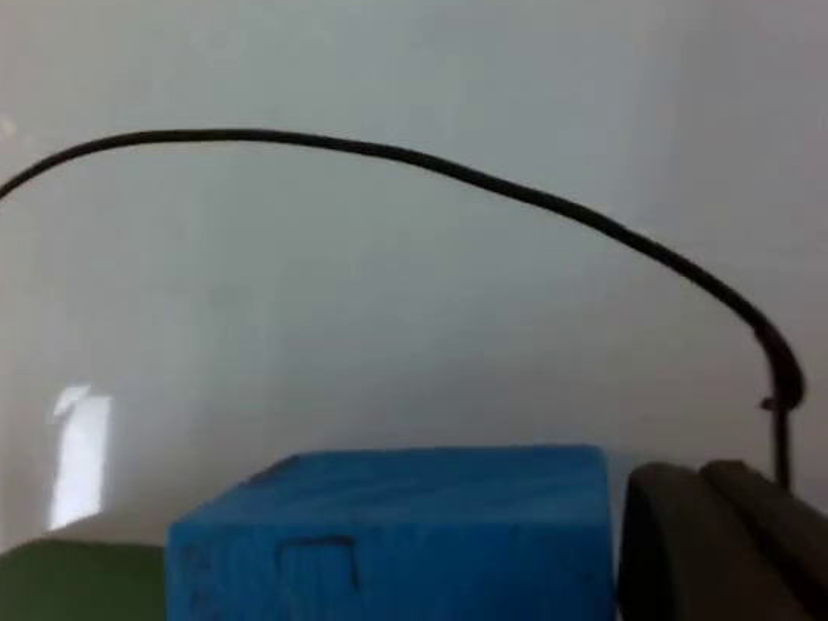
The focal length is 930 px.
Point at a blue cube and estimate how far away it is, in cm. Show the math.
Location: (398, 537)
Edges: (169, 533), (610, 533)
Size in pixels = 610 - 169 = 441 px
Actual size: about 4.8 cm
Depth = focal length * actual size / size in pixels = 930 * 4.8 / 441 = 10.1 cm
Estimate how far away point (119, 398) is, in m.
0.167
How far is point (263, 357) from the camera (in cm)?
16.0
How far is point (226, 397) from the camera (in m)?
0.162
